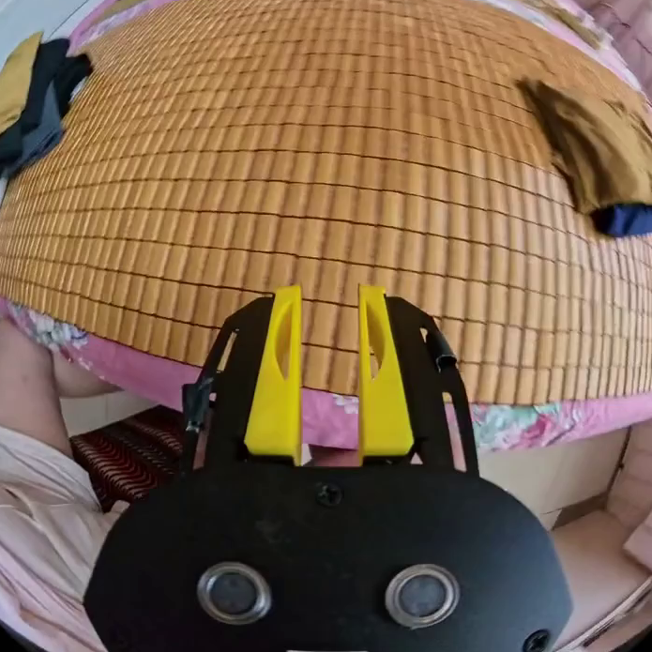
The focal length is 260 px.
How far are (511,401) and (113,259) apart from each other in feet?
1.769

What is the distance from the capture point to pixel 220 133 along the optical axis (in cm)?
27.4

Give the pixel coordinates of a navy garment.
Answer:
(634, 220)

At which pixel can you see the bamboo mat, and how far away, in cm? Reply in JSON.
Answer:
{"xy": [329, 138], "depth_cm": 26.6}

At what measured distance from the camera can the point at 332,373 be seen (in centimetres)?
26.9

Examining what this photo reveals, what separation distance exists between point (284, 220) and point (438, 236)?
0.172m

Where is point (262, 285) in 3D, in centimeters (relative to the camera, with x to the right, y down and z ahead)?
(-6.8, -4.2, 27.2)

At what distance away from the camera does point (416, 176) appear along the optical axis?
26.0 cm

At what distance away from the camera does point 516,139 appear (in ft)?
0.832

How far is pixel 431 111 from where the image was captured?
0.259m

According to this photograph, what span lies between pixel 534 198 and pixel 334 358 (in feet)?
1.087

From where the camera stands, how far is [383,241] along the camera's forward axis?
264 mm

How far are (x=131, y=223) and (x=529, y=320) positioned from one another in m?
0.525

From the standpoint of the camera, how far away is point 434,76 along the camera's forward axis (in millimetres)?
258

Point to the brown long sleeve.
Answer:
(606, 153)

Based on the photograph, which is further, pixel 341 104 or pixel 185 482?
pixel 341 104

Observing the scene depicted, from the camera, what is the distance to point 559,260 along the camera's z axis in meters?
0.253

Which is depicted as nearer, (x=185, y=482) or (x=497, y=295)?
(x=185, y=482)

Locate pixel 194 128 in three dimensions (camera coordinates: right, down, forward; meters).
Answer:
(-0.193, -0.276, 0.277)
